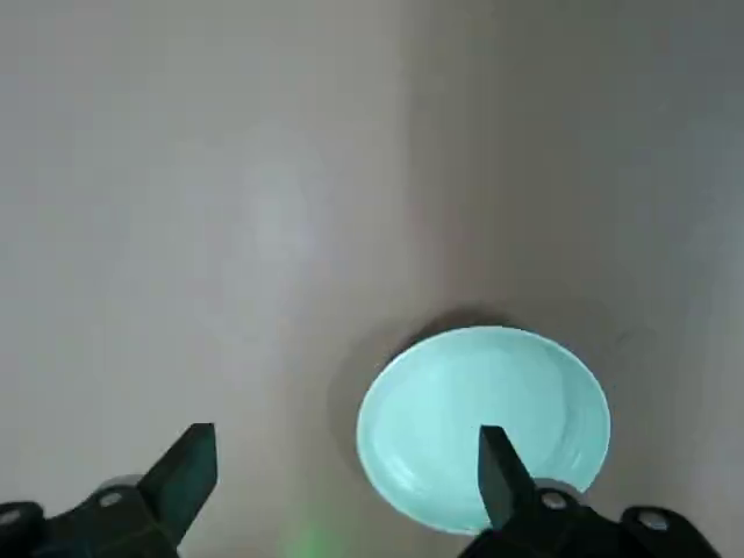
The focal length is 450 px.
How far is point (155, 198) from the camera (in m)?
0.33
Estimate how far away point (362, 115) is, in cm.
29.9
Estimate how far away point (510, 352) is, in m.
0.34
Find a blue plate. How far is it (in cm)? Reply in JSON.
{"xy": [460, 380], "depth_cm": 35.4}
